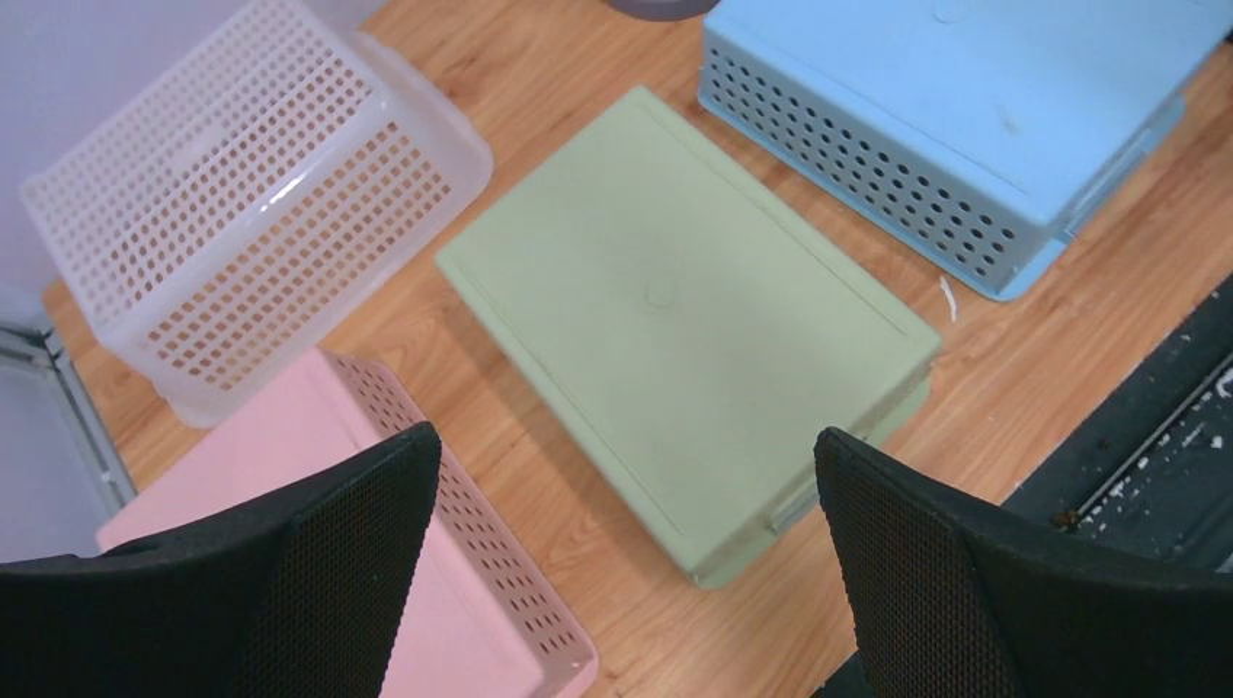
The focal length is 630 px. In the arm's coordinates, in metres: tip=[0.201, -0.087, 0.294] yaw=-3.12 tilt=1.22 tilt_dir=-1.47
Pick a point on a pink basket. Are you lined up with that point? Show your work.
Pink basket: pixel (495, 640)
Going straight down, the gripper lands at: (707, 516)
Error right in the image ≈ -0.115 m
Error up in the image ≈ -0.066 m
Image right, in the arm's axes = (cos(yaw), sin(yaw)) = (cos(-3.12), sin(-3.12)) = (-1.000, -0.022)
Image up, in the arm's axes = (-sin(yaw), cos(yaw)) = (0.022, -1.000)
Move = error right × image right + error up × image up = -0.115 × (-1.000, -0.022) + (-0.066) × (0.022, -1.000) = (0.114, 0.069) m
Goal = tip + move = (0.201, -0.087) + (0.114, 0.069) = (0.315, -0.018) m
Length of the move = √(0.114² + 0.069²) = 0.133 m
Lined up (within 0.02 m)? 0.133 ≥ 0.02, so no
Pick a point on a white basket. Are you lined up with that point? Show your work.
White basket: pixel (233, 211)
Going straight down, the gripper lands at: (707, 516)
Error right in the image ≈ -0.334 m
Error up in the image ≈ 0.211 m
Image right, in the arm's axes = (cos(yaw), sin(yaw)) = (cos(-3.12), sin(-3.12)) = (-1.000, -0.022)
Image up, in the arm's axes = (-sin(yaw), cos(yaw)) = (0.022, -1.000)
Move = error right × image right + error up × image up = -0.334 × (-1.000, -0.022) + 0.211 × (0.022, -1.000) = (0.339, -0.204) m
Goal = tip + move = (0.201, -0.087) + (0.339, -0.204) = (0.540, -0.291) m
Length of the move = √(0.339² + (-0.204)²) = 0.396 m
Lined up (within 0.02 m)? 0.396 ≥ 0.02, so no
